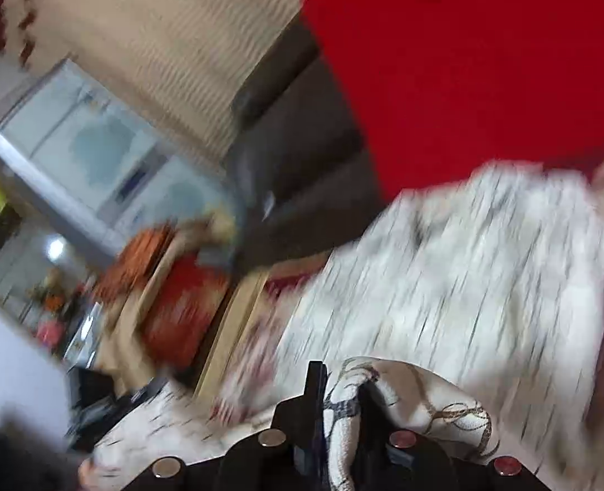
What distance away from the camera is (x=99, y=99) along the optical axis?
112.9 centimetres

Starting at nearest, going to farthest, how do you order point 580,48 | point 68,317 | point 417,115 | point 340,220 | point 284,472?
point 284,472
point 580,48
point 417,115
point 340,220
point 68,317

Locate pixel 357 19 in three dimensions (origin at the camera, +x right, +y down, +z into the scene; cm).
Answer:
(8.8, -40.4, 50.7)

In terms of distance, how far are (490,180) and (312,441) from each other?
34.8 cm

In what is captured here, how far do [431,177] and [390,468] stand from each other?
502 millimetres

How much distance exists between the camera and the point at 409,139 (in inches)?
20.28

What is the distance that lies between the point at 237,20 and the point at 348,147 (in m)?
0.53

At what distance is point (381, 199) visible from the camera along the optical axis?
60.2cm

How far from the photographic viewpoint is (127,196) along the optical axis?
1195 millimetres

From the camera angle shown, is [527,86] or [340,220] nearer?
[527,86]

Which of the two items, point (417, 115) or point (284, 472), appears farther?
point (417, 115)

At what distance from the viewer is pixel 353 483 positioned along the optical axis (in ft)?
0.22

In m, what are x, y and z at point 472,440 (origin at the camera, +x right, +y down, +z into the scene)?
(0.055, 0.063, 0.088)

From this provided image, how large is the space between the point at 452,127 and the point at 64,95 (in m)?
1.44

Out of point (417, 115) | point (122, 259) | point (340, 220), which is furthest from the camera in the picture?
point (122, 259)

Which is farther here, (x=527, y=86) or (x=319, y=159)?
(x=319, y=159)

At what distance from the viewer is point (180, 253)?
34.74 inches

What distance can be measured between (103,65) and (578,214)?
1499 mm

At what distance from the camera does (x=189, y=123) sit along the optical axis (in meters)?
1.18

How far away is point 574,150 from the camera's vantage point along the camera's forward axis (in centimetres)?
32.1

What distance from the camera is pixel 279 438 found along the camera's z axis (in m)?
0.07

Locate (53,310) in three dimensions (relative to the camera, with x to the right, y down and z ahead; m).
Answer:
(-1.082, 0.251, 1.179)

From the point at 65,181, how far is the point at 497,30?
141.7 cm
